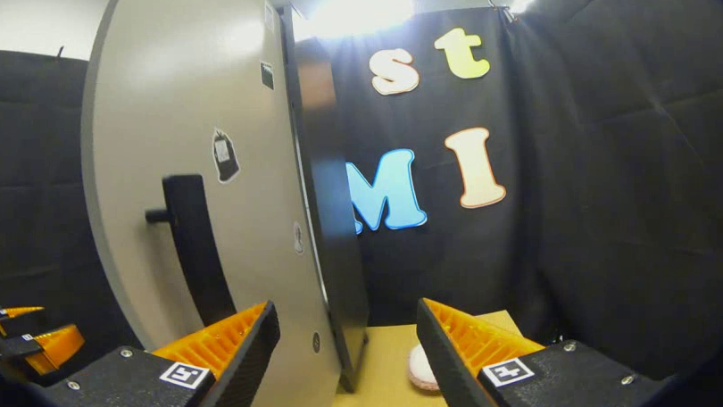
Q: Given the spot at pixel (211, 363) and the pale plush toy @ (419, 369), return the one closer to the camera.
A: the spot at pixel (211, 363)
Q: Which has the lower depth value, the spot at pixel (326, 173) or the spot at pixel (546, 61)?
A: the spot at pixel (326, 173)
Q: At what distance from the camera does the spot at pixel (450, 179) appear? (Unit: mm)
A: 939mm
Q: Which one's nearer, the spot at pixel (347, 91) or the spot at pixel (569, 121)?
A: the spot at pixel (569, 121)
